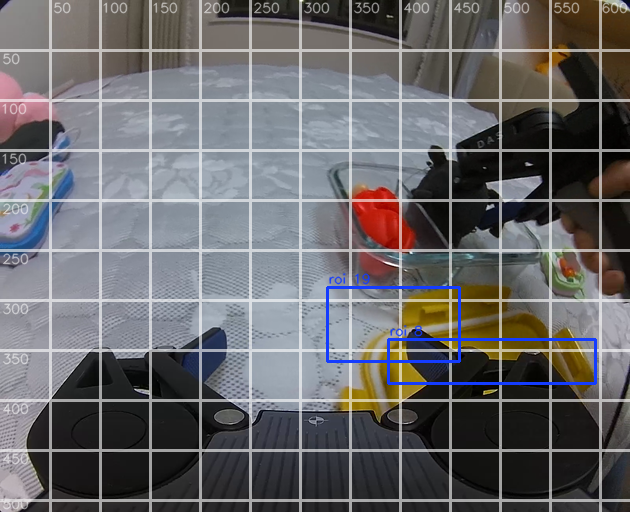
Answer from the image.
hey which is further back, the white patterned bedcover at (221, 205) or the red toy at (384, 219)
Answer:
From the camera's viewpoint, the farther of the white patterned bedcover at (221, 205) and the red toy at (384, 219) is the white patterned bedcover.
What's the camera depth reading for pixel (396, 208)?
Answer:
The camera is separated from pixel (396, 208) by 9.6 in.
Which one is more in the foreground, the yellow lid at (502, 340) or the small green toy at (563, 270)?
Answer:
Of the two, the yellow lid at (502, 340) and the small green toy at (563, 270), the one nearest the camera is the yellow lid.
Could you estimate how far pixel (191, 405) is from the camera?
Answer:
The distance between the lens and pixel (191, 405) is 2.5 in.
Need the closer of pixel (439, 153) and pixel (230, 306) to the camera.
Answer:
When pixel (439, 153) and pixel (230, 306) are compared by distance to the camera, the closer is pixel (230, 306).
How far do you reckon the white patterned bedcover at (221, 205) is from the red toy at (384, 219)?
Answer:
From the white patterned bedcover at (221, 205) to the red toy at (384, 219) it is 6.1 in.
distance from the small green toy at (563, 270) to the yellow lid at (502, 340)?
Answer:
Measured in 3D, the distance from the small green toy at (563, 270) to the yellow lid at (502, 340) is 6.3 in.
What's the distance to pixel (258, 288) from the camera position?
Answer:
The estimated depth of pixel (258, 288) from the camera is 8.2 in.
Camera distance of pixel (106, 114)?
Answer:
Pixel (106, 114) sits 18.5 in from the camera.
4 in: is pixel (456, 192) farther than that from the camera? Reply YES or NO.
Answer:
YES
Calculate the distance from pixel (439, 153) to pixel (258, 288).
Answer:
Pixel (258, 288) lies at a distance from pixel (439, 153) of about 7.8 in.
